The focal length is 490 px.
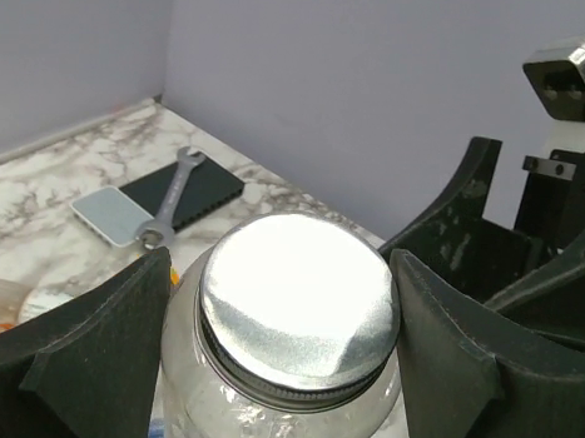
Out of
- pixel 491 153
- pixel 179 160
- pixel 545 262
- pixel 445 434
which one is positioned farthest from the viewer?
pixel 179 160

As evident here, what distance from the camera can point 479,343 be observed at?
0.263 feet

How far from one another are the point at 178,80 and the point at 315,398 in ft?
2.892

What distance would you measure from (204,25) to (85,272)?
1.536 feet

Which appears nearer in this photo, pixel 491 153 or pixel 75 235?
pixel 491 153

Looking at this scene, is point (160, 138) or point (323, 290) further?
point (160, 138)

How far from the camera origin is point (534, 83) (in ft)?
0.888

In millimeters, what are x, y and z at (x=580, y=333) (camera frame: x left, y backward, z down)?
(-123, -206, 49)

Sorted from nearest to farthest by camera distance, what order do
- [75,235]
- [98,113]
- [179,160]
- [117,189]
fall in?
[75,235] < [117,189] < [179,160] < [98,113]

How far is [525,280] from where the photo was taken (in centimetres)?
20.4

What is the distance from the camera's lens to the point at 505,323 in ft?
0.301

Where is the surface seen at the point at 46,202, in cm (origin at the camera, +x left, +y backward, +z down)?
(32.5, -65.4, -2.3)

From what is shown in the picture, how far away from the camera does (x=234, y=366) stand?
0.115 m

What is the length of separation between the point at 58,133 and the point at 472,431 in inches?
31.71

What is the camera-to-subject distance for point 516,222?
0.285 metres

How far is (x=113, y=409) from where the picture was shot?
101mm

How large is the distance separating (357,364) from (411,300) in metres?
0.020

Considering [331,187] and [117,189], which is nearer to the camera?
[117,189]

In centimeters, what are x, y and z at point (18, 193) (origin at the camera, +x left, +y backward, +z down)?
(36.3, -65.2, -3.4)

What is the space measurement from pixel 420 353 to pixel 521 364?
0.042m

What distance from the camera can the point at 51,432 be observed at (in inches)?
3.04

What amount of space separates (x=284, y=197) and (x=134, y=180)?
0.776 feet

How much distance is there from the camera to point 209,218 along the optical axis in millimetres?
715
